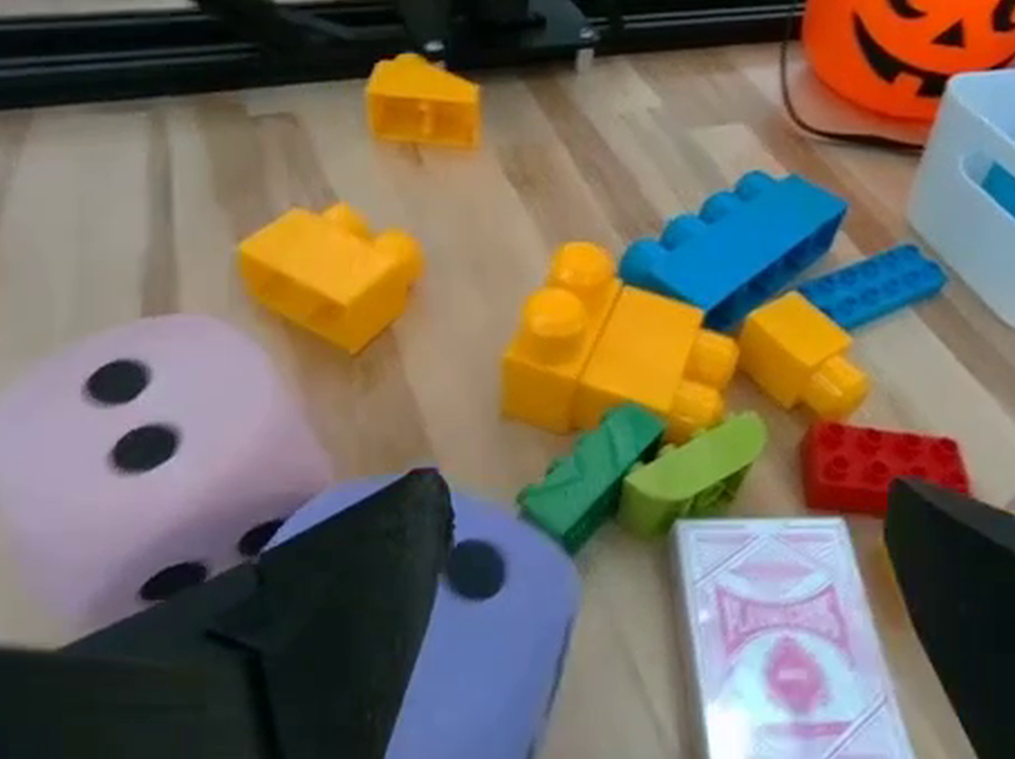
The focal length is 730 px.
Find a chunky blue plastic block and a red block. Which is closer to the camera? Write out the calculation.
Chunky blue plastic block: at (727, 256), depth ≈ 35.3 cm
Red block: at (857, 457), depth ≈ 29.8 cm
Compare the depths: 29.8 < 35.3
Closer to the camera: red block
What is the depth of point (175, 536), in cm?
19.0
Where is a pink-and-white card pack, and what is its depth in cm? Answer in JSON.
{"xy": [796, 708], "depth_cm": 23.2}
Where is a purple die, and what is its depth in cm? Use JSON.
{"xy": [482, 686], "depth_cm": 16.7}
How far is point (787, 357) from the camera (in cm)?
32.1
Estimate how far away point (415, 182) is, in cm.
41.4
